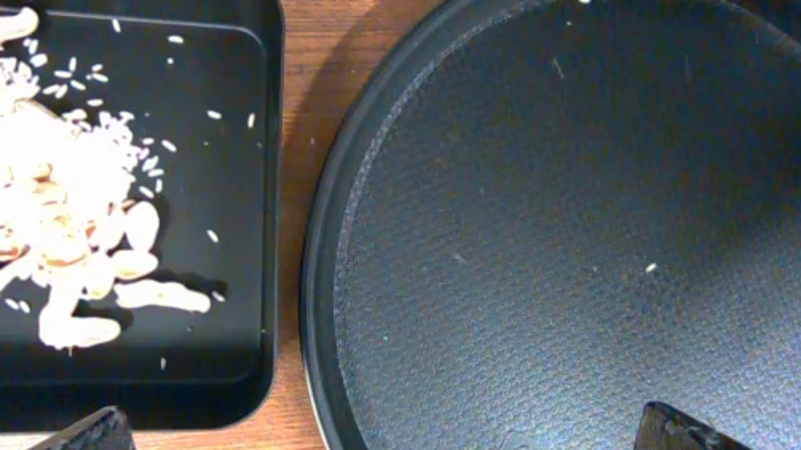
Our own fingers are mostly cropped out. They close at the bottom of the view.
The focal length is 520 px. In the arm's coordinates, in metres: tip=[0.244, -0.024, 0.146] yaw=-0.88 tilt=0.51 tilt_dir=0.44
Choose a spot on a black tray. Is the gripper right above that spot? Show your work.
Black tray: at (208, 2)
Where the gripper would land: (343, 332)
Offset right in the image: about -0.062 m
Offset up in the image: about 0.149 m
Image right, in the arm's axes = (cos(yaw), sin(yaw)) = (cos(-0.88), sin(-0.88)) = (0.637, -0.771)
Image up, in the arm's axes = (-sin(yaw), cos(yaw)) = (0.771, 0.637)
Move = offset right * image right + offset up * image up = -0.062 * (0.637, -0.771) + 0.149 * (0.771, 0.637) = (0.075, 0.143) m
New position = tip + move = (0.244, -0.024) + (0.075, 0.143) = (0.319, 0.119) m
Distance to move = sqrt(0.075^2 + 0.143^2) = 0.161 m
Lined up (within 0.02 m)? 0.161 >= 0.02, so no
